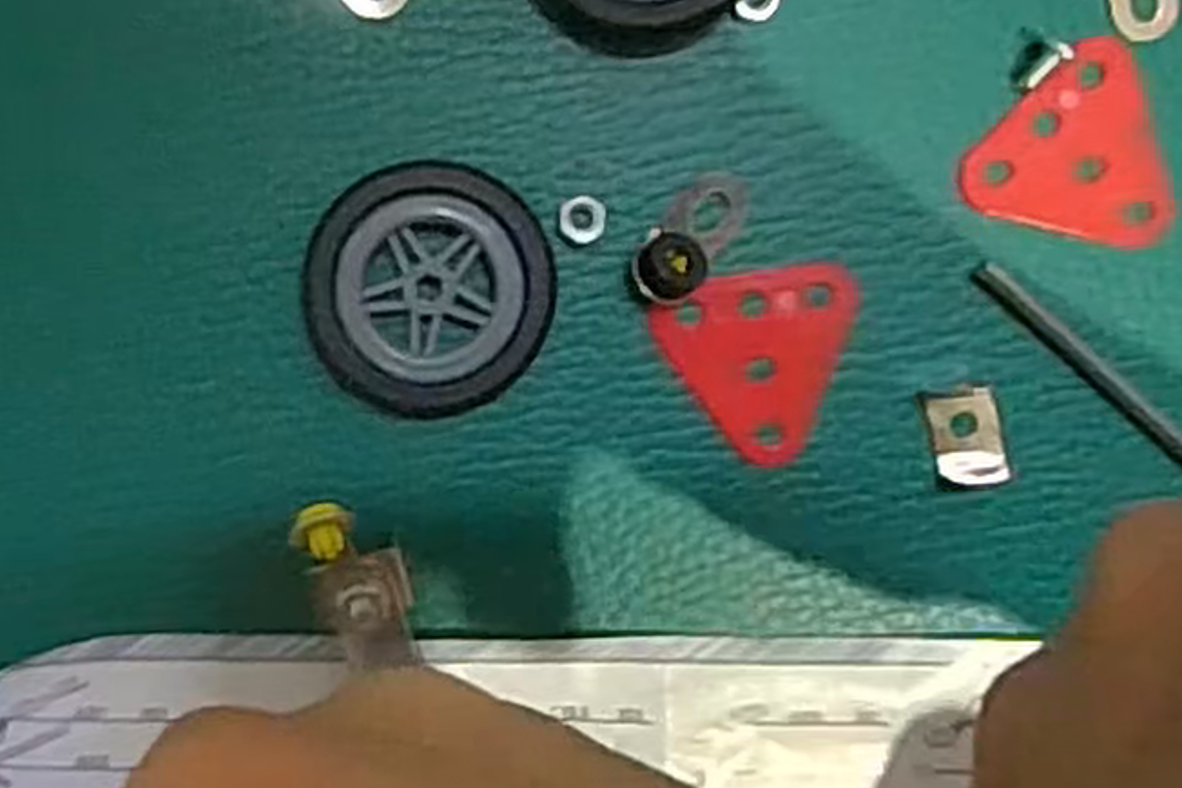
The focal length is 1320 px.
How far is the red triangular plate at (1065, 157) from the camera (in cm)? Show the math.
Edge pixels: (955, 180), (1171, 180)
Physical span ≈ 3.3 cm
Apparent span = 1171 - 955 = 216 px
Distance from the camera = focal length · physical span / apparent span = 1320 · 3.3 / 216 = 20.2 cm
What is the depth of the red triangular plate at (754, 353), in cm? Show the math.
Edge pixels: (647, 318), (857, 318)
Physical span ≈ 3.2 cm
Apparent span = 857 - 647 = 210 px
Distance from the camera = focal length · physical span / apparent span = 1320 · 3.2 / 210 = 20.1 cm
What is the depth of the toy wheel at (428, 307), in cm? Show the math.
Edge pixels: (428, 161), (428, 421)
Physical span ≈ 3.9 cm
Apparent span = 421 - 161 = 260 px
Distance from the camera = focal length · physical span / apparent span = 1320 · 3.9 / 260 = 19.8 cm
